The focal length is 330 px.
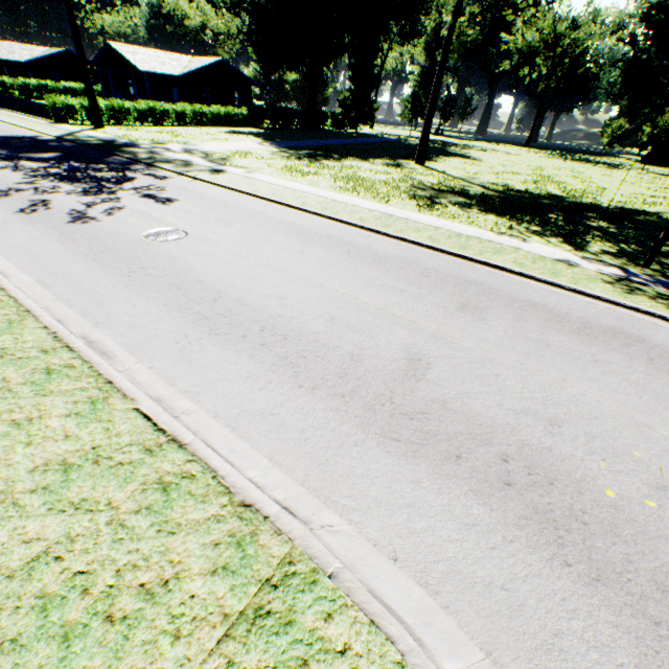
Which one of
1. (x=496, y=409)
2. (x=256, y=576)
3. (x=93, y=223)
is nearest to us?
(x=256, y=576)

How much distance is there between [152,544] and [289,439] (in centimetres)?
167

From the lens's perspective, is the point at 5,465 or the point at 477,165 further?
the point at 477,165

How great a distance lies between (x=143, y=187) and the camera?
527 inches

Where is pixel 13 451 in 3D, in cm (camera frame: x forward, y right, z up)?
(357, -343, -124)

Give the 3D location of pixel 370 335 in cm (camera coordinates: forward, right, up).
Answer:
(615, 66, -1)

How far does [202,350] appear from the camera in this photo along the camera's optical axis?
5.38 m

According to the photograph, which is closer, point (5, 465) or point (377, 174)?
point (5, 465)

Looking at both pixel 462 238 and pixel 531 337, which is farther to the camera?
pixel 462 238

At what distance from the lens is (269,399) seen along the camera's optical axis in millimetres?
4637

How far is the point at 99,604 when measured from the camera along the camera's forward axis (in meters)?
2.59

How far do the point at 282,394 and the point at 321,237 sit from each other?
267 inches

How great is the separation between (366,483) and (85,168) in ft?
61.6

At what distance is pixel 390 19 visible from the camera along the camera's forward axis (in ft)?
139

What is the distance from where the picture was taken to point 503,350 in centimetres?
609

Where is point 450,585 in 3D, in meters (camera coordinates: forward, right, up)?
(2.97, 1.02, -2.23)

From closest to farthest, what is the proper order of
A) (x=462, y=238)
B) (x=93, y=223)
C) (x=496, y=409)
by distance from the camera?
(x=496, y=409) → (x=93, y=223) → (x=462, y=238)

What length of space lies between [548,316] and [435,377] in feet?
12.8

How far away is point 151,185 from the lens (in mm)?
13781

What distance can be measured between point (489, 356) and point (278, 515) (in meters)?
4.43

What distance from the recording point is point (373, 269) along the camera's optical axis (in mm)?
8664

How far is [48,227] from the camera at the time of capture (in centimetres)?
909

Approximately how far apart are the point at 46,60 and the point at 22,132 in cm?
4725
